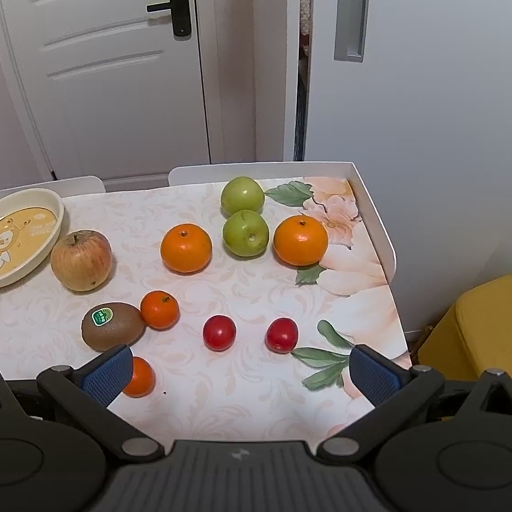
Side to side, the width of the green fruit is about 5 cm.
